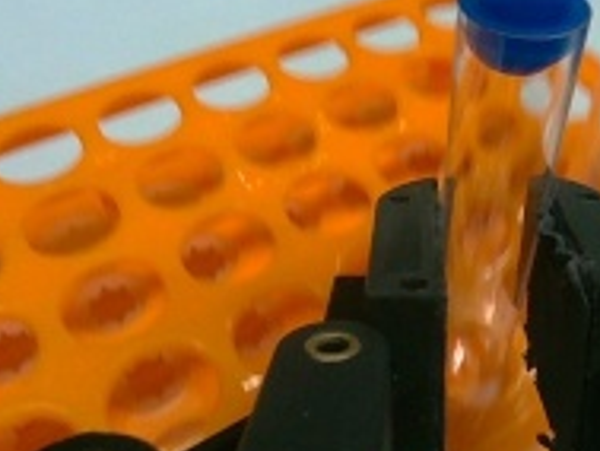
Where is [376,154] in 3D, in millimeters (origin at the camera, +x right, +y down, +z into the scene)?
(18, -16, 154)

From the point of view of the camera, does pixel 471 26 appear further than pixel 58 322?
No

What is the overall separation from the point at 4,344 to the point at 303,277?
5.4cm

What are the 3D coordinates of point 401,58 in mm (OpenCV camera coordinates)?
(27, -43, 177)

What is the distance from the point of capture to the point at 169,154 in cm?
15.7

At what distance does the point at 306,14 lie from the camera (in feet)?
0.908

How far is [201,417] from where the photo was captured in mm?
115

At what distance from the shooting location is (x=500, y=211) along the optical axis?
74 millimetres

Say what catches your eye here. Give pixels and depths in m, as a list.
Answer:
- orange rack (68,265): 0.140 m

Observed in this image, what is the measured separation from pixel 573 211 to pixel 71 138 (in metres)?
0.121

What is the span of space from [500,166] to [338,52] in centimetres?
12.3

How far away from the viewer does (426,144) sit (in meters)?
0.157

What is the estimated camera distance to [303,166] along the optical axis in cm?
15.2

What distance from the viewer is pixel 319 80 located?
0.172 meters

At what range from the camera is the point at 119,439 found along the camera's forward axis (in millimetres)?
67

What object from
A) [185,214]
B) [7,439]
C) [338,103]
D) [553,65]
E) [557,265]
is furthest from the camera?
[338,103]

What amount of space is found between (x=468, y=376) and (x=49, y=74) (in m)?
0.212

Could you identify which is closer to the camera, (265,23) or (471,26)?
(471,26)
